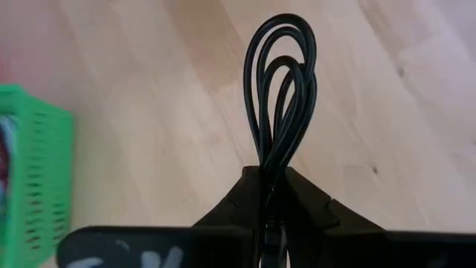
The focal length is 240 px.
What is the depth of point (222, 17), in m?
0.205
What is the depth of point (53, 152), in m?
0.203
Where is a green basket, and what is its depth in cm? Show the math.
Position in the image: (35, 222)
Opposite edges: (10, 176), (71, 176)
Apparent span = 71 − 10 = 61 px
Real span ≈ 4.6 cm
Depth = focal length × real span / apparent span = 240 × 4.6 / 61 = 18.1 cm
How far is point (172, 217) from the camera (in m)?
0.202
